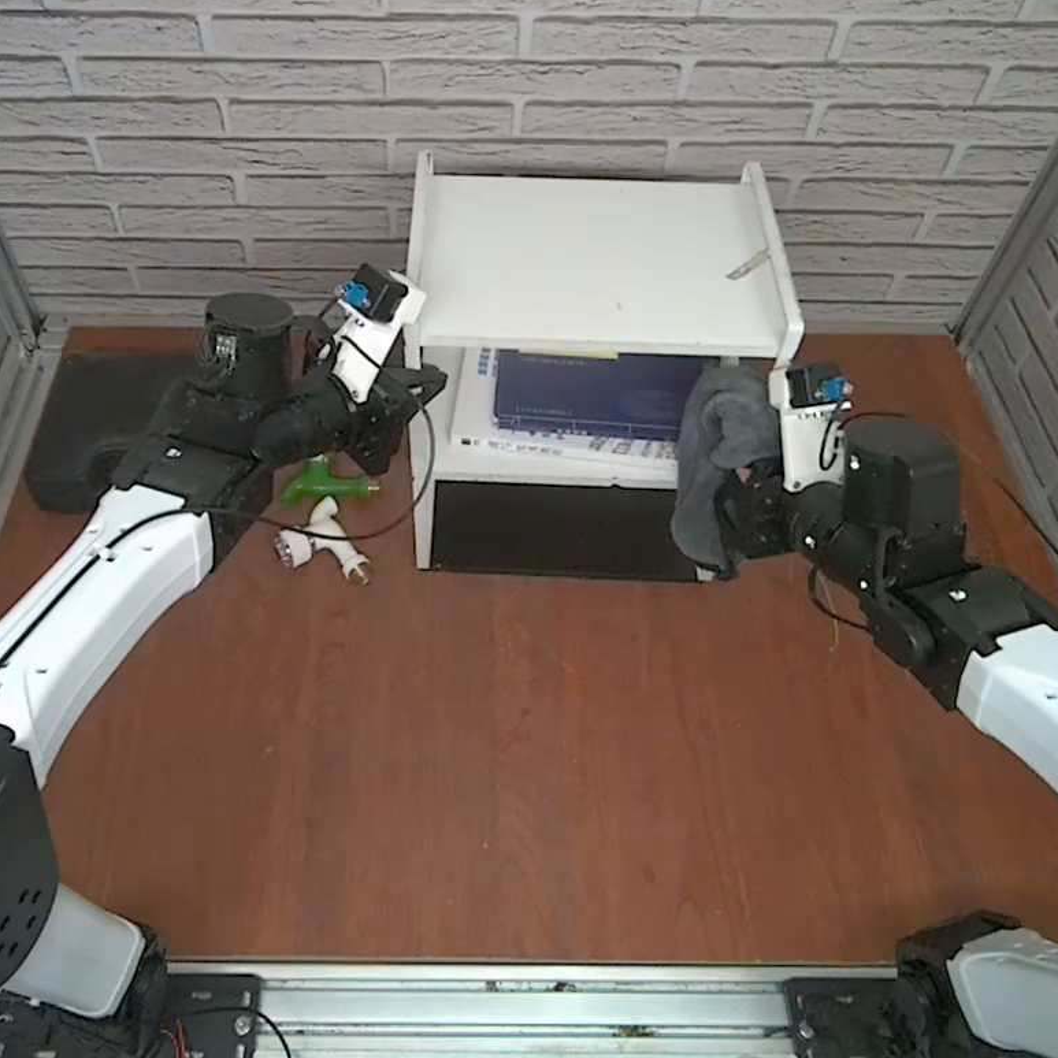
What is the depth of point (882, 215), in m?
1.144
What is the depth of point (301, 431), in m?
0.689
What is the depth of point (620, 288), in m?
0.782
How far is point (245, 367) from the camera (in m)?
0.617
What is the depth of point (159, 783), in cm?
88.0
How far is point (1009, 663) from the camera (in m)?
0.544
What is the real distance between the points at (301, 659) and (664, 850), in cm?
37.0
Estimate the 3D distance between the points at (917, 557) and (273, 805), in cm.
57.0
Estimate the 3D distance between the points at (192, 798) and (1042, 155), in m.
1.087
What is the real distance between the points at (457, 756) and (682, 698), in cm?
21.7
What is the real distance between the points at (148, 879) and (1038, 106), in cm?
113.5
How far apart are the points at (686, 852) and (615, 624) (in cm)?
21.5
